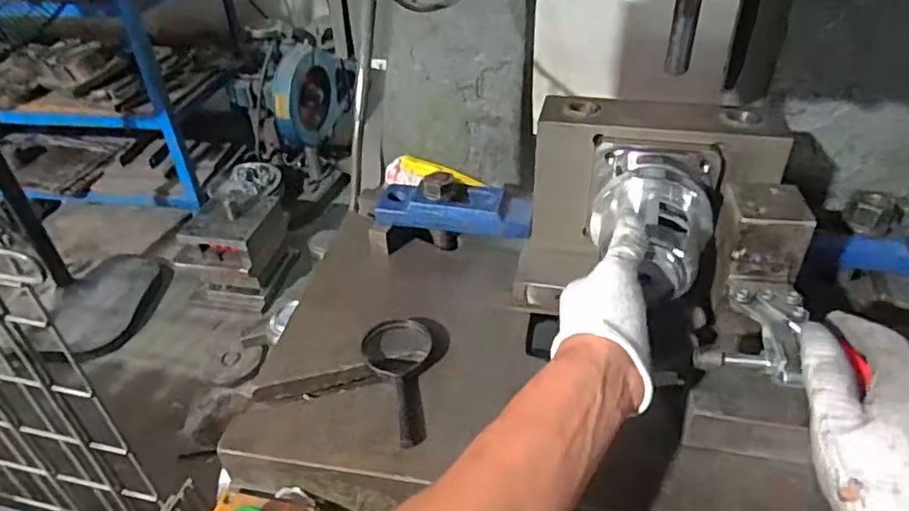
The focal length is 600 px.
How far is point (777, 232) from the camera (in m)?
0.413
